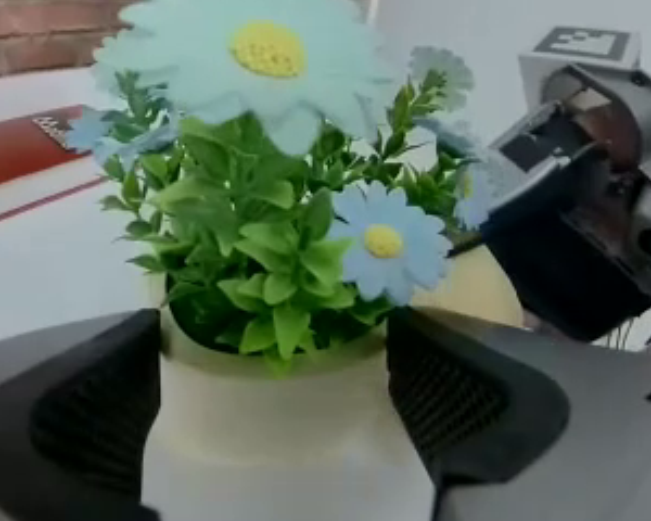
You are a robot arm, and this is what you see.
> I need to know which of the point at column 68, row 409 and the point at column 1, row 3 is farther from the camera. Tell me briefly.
The point at column 1, row 3 is further away.
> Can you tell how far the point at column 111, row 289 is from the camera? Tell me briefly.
I'd say 20.2 centimeters.
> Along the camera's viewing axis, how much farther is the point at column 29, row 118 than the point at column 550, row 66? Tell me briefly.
13.4 centimeters behind.
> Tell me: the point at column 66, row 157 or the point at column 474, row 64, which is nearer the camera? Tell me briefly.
The point at column 66, row 157 is closer.
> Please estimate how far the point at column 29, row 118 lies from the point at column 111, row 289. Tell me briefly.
~29.0 centimeters
